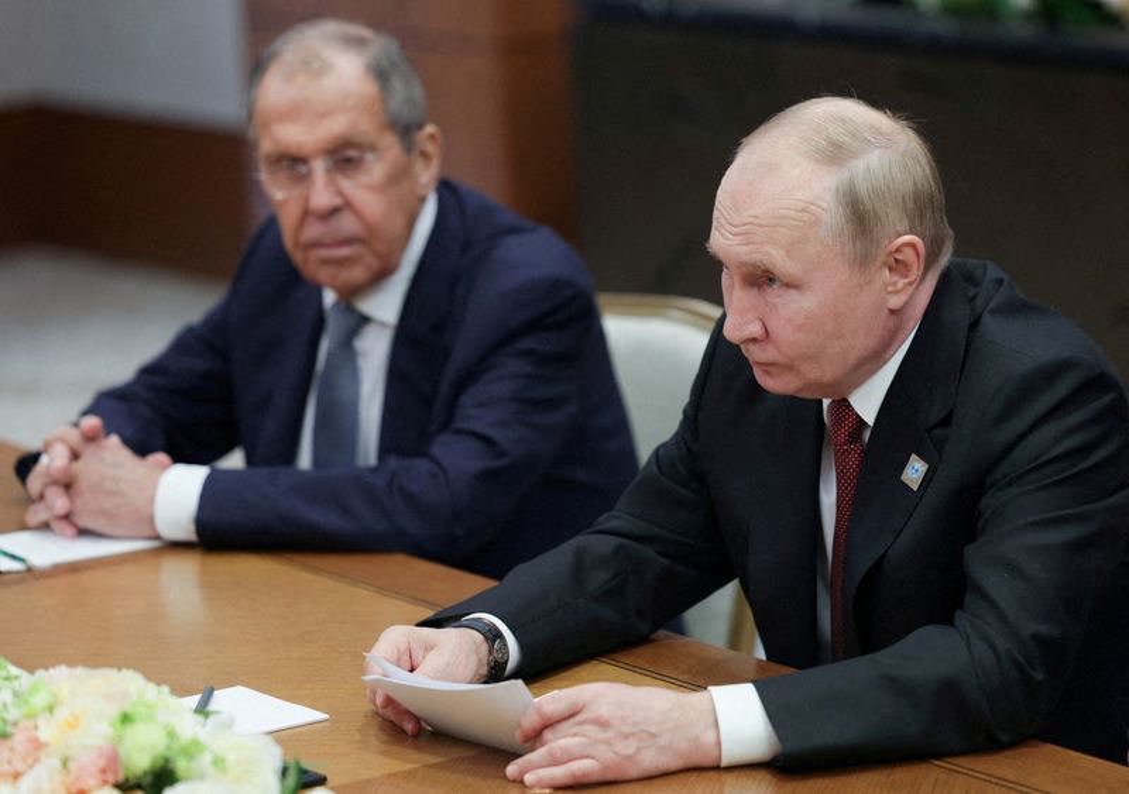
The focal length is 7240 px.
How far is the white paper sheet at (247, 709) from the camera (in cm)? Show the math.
Endpoints: (183, 699), (328, 718)
True size ~ 11.5 cm
Size in pixels = sqrt((328 - 183)**2 + (718 - 699)**2) = 146 px
Distance from the camera = focal length * true size / size in pixels = 7240 * 11.5 / 146 = 570.3 cm
